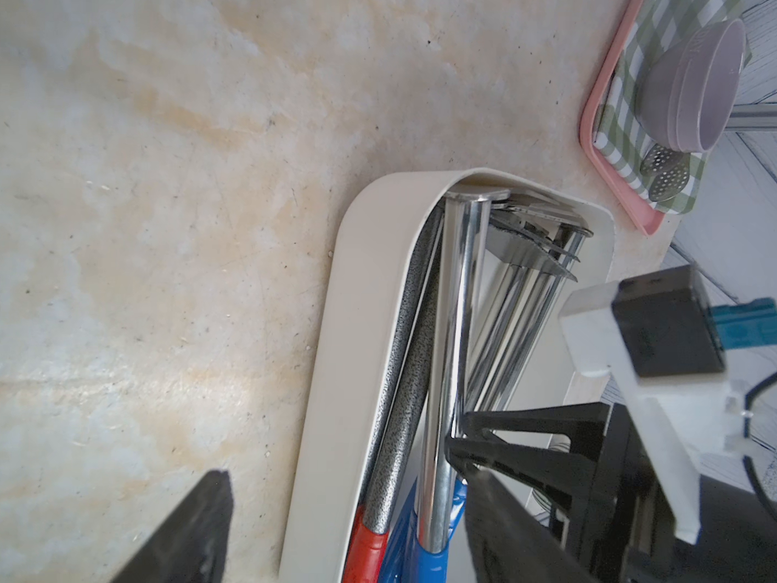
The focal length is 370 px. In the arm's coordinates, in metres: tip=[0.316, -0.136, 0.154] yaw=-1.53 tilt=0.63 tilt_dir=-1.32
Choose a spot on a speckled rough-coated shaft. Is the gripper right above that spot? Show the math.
Speckled rough-coated shaft: at (407, 380)
Spot straight below the gripper: (187, 289)
Offset right in the image ≈ 0.098 m
Offset up in the image ≈ -0.053 m
Image right, in the arm's axes = (cos(yaw), sin(yaw)) = (cos(-1.53), sin(-1.53)) = (0.041, -0.999)
Image up, in the arm's axes = (-sin(yaw), cos(yaw)) = (0.999, 0.041)
Move = offset right * image right + offset up * image up = 0.098 * (0.041, -0.999) + (-0.053) * (0.999, 0.041) = (-0.049, -0.100) m
Target = tip + move = (0.316, -0.136) + (-0.049, -0.100) = (0.267, -0.236) m
Distance to move = sqrt((-0.049)^2 + (-0.100)^2) = 0.111 m
Lined up (within 0.02 m)? 0.111 >= 0.02, so no
